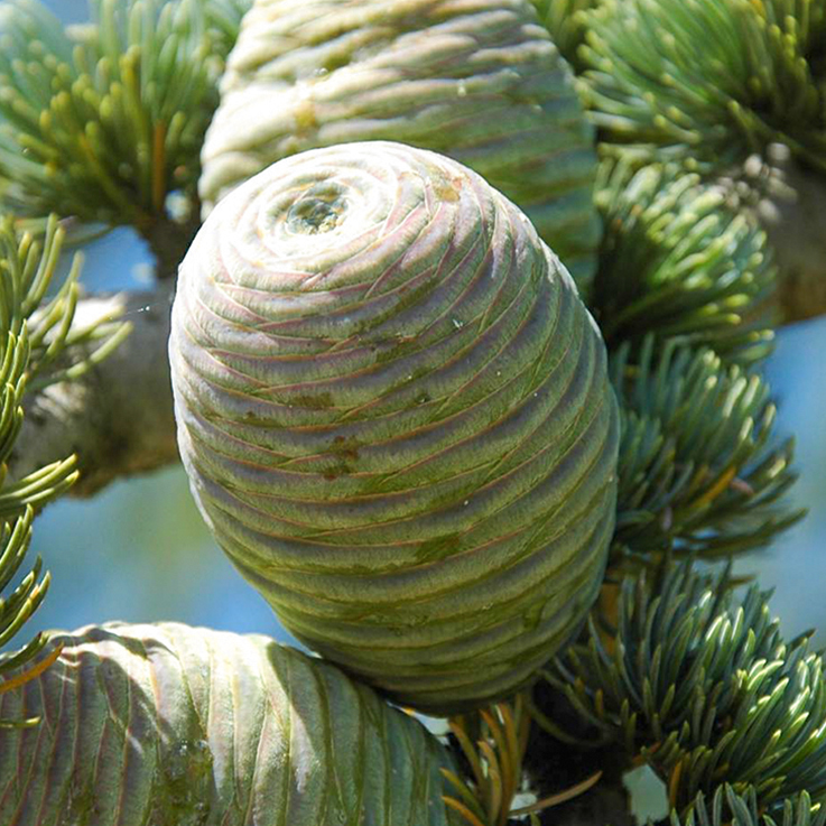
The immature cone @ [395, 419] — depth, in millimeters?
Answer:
270
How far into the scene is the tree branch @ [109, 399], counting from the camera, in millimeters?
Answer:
352
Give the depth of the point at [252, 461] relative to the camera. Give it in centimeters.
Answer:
27
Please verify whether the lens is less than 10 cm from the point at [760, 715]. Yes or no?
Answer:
no
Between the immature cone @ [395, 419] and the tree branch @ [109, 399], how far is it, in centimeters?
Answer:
9
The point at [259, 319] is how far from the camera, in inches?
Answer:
11
